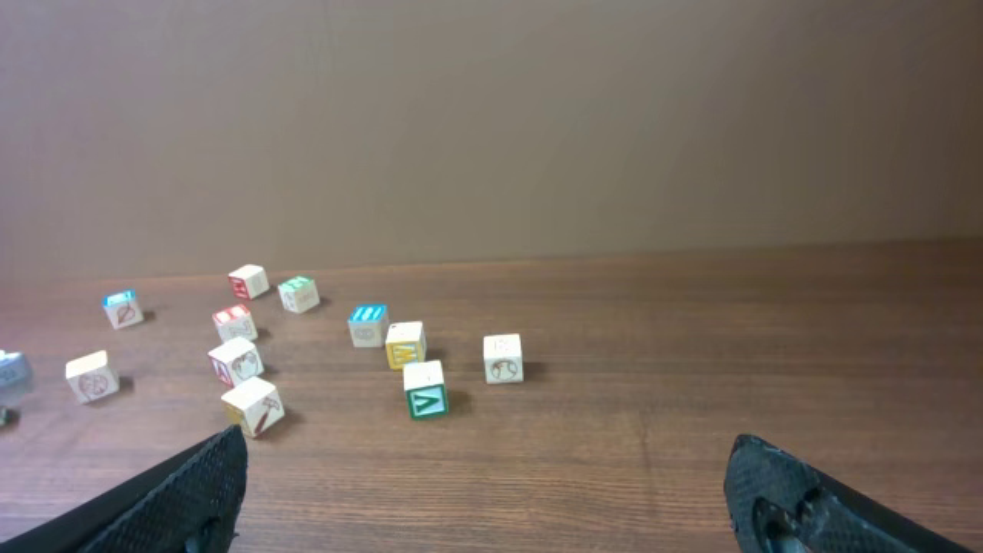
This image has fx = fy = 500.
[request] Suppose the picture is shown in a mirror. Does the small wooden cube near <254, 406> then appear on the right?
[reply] Yes
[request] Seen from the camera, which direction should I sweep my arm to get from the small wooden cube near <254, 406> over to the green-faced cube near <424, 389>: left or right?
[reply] Right
